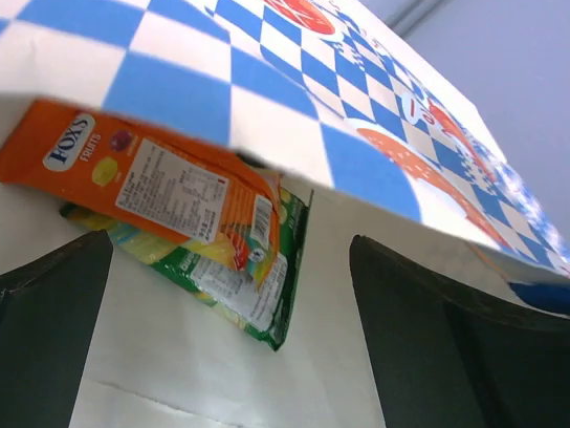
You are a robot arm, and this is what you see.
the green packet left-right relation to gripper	right
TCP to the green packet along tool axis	30 millimeters
